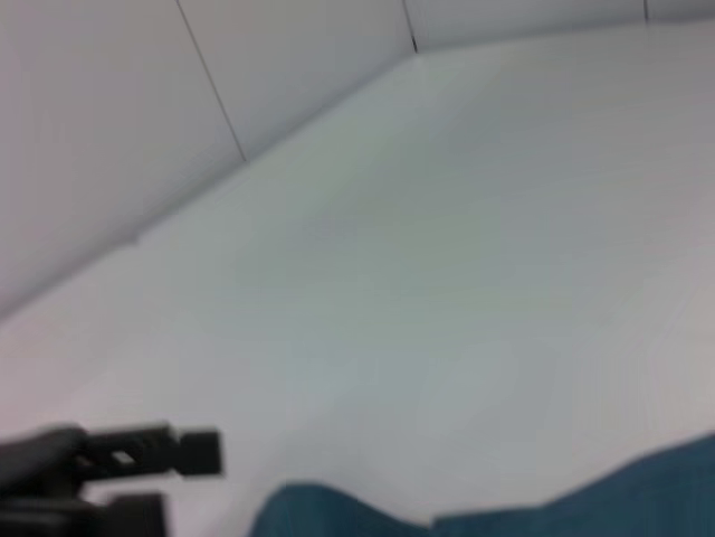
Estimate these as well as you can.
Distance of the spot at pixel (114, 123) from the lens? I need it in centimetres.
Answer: 82.9 cm
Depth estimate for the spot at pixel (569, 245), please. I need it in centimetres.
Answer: 48.9 cm
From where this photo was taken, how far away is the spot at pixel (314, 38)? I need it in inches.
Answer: 40.4 in
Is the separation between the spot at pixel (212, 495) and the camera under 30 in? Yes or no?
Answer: yes
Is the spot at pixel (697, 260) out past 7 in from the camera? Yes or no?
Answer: yes
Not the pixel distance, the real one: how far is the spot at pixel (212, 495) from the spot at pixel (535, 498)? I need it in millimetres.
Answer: 185 mm
